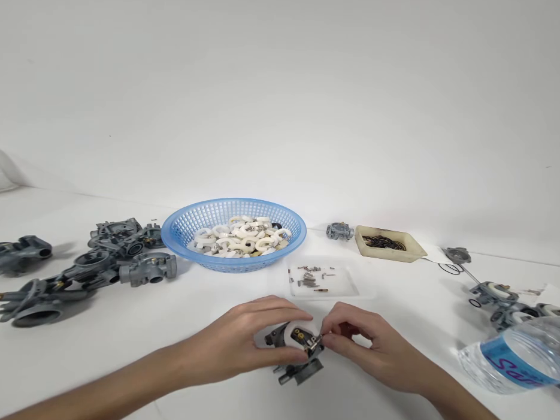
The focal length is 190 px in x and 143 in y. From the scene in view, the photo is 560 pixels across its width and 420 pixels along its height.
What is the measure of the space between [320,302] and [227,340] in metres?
0.188

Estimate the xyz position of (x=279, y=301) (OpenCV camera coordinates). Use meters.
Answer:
(0.000, 0.159, 0.248)

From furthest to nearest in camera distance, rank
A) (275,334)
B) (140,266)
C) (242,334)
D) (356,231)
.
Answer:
(356,231)
(140,266)
(275,334)
(242,334)

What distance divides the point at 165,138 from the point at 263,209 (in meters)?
0.877

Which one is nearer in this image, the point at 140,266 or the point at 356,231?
the point at 140,266

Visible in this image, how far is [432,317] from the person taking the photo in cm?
33.7

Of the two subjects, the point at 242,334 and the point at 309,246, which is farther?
the point at 309,246

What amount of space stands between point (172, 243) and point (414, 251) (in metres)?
0.587

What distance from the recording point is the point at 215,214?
1.683ft

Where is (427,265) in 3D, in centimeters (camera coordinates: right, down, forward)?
(41.7, 20.8, 47.7)

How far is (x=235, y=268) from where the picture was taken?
1.165ft

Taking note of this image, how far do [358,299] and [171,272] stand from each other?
1.173 feet

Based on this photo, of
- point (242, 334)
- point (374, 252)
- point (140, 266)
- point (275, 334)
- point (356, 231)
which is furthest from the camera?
point (356, 231)

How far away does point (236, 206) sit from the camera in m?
0.534

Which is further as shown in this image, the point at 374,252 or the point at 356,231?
the point at 356,231

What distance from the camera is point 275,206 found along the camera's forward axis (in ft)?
1.704

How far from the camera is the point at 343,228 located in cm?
52.0

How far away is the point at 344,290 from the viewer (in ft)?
1.211

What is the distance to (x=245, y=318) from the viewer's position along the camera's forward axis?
204mm

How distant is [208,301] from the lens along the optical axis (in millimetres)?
326

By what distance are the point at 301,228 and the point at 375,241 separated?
28.4 cm

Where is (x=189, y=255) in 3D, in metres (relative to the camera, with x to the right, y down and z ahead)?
(-0.143, 0.098, 0.323)

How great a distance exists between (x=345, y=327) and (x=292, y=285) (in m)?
0.141
